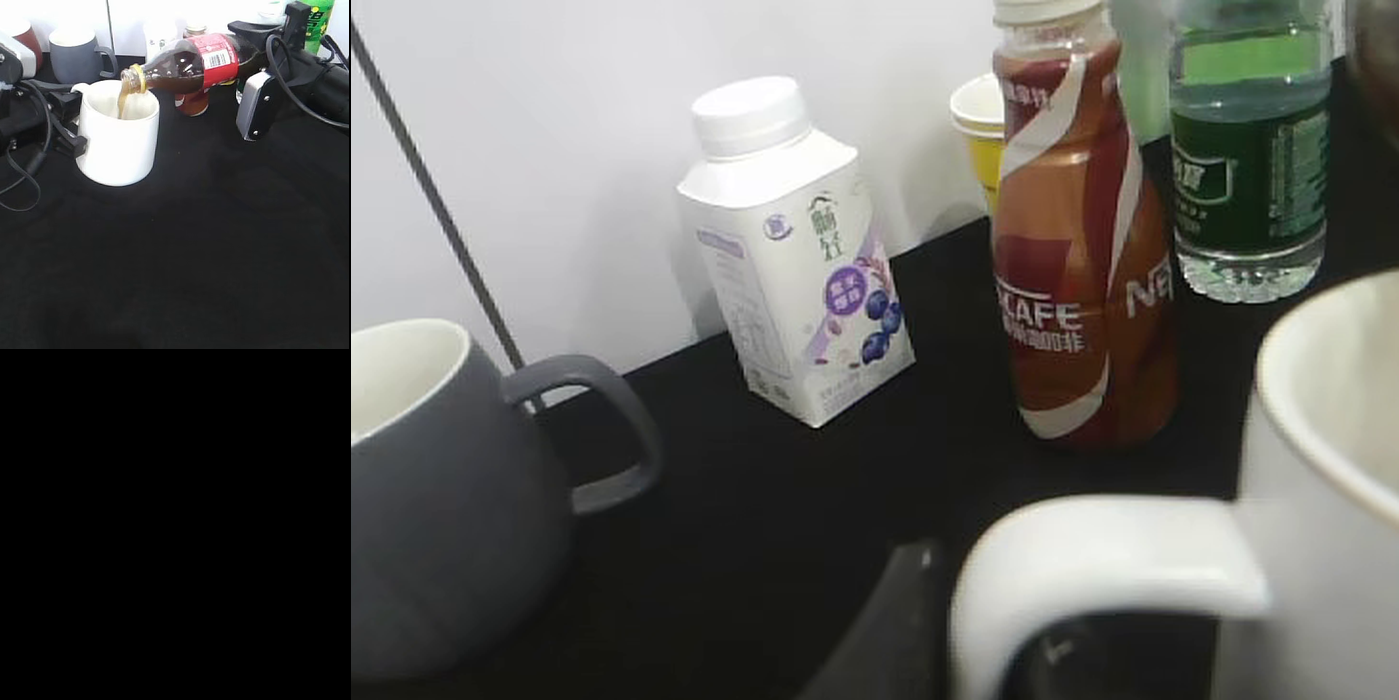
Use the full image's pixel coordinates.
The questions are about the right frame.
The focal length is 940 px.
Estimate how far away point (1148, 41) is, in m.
0.502
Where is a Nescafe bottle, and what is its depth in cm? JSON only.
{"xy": [1077, 223], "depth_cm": 27.9}
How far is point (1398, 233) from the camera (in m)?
0.384
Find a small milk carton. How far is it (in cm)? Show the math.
Pixel: (794, 251)
Endpoints: (729, 85), (856, 401)
Size in pixels = √((856 − 729)² + (401 − 85)²) = 341 px
Actual size ≈ 12.4 cm
Depth = focal length × actual size ÷ size in pixels = 940 × 12.4 ÷ 341 = 34.2 cm
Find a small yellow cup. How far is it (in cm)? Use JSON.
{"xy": [981, 118], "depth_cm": 39.0}
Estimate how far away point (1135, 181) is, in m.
0.289
